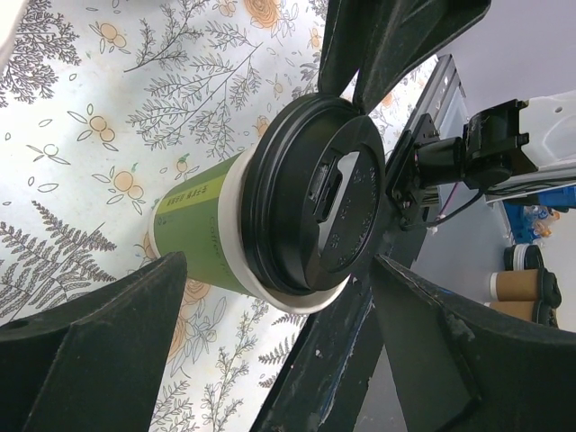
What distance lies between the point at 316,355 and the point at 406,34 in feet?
0.93

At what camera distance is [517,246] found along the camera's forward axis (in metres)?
0.83

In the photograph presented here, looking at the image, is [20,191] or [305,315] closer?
[20,191]

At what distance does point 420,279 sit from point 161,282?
85 mm

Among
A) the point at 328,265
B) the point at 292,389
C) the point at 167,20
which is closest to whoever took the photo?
the point at 328,265

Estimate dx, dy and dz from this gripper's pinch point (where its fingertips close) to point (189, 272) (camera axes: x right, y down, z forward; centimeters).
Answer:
(-5.0, 1.2, 5.0)

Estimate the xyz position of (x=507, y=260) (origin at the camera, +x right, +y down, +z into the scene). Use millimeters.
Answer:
(536, 98, 827)

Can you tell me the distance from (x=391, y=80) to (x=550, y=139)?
328 millimetres

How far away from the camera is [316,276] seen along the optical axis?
0.14 metres

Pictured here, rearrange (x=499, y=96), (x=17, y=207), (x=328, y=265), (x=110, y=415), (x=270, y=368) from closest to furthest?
(x=110, y=415) < (x=328, y=265) < (x=17, y=207) < (x=270, y=368) < (x=499, y=96)

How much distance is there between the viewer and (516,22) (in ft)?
1.91

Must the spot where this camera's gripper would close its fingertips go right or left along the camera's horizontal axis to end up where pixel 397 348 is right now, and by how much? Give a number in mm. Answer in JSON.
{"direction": "right", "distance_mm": 40}

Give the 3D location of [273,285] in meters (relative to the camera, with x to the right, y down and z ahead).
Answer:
(-0.003, 0.026, 0.139)

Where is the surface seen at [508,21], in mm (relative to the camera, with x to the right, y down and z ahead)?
(382, -331, 583)

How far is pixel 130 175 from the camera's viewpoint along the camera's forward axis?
0.22 m

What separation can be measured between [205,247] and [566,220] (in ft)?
9.69

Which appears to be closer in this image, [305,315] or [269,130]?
[269,130]

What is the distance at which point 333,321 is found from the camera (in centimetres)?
35.9

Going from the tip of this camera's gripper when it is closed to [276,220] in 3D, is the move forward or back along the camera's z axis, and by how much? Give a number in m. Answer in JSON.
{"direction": "back", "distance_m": 0.023}

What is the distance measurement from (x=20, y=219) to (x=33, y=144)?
0.133ft

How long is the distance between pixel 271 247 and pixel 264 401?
210 mm

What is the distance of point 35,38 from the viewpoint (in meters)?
0.19

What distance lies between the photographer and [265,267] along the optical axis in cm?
13.3

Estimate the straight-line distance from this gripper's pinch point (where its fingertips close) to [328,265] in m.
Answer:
0.02

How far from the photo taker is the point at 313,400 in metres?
0.33

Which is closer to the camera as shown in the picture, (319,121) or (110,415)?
(110,415)

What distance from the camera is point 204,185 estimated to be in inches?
6.68
